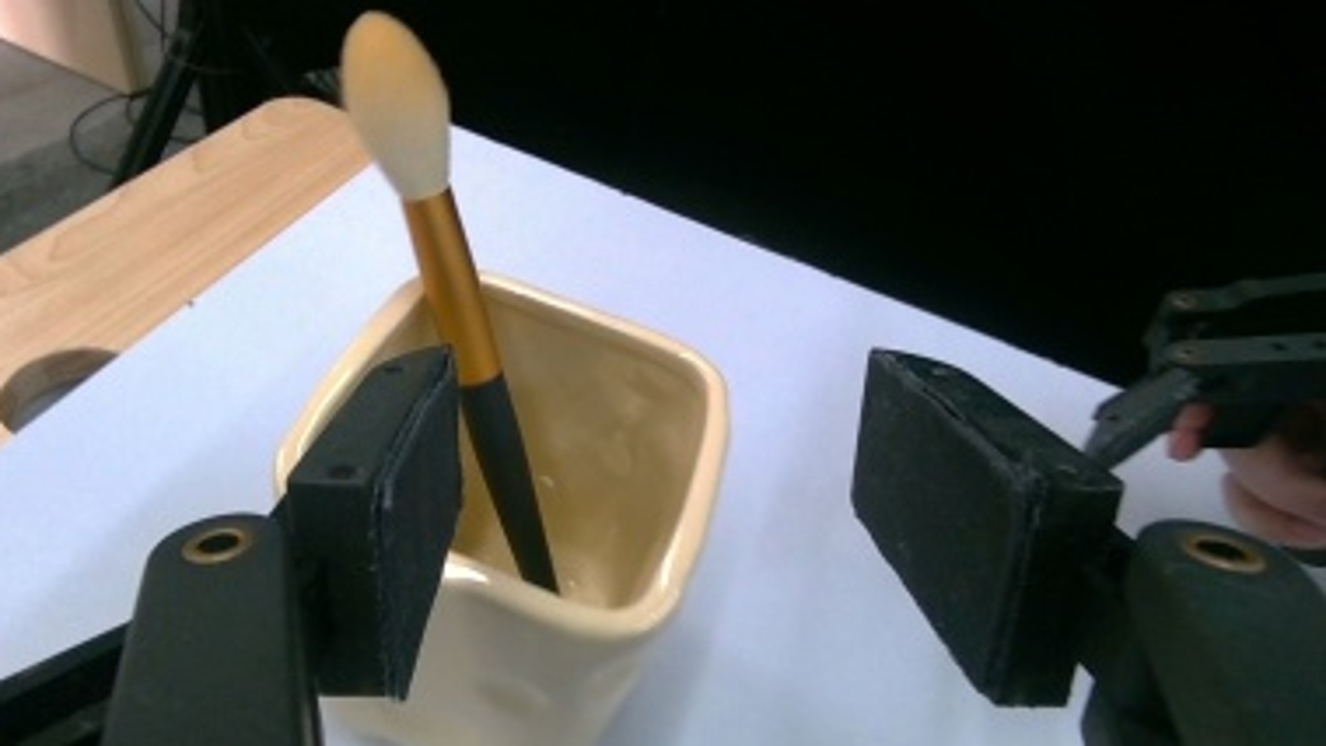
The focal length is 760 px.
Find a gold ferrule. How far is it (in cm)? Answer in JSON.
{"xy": [442, 250], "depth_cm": 16.7}
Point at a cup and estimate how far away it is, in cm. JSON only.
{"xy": [530, 653], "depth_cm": 14.2}
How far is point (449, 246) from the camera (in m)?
0.167
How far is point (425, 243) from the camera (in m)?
0.166
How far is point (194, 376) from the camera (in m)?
0.291
